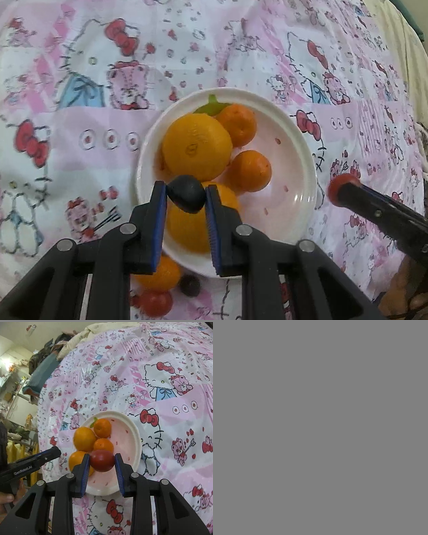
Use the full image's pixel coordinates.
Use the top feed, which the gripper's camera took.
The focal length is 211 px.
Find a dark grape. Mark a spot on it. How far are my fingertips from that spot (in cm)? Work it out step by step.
Where the fingertips would meet: at (184, 191), depth ≈ 13.1 cm
Dark grape: at (186, 193), depth ≈ 10.8 cm
Forward = object depth - fingertip depth = 10.8 - 13.1 = -2.3 cm
Right of the fingertips ≈ 0.1 cm
Down from the fingertips ≈ -0.5 cm
Distance = √(forward² + right² + down²) = √((-2.3)² + 0.1² + (-0.5)²) = 2.4 cm
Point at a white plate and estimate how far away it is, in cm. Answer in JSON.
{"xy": [292, 137], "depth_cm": 22.9}
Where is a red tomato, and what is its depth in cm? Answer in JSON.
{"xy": [156, 302], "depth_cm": 14.4}
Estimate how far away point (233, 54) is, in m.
0.255
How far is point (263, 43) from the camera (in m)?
0.279
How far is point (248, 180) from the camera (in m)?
0.188
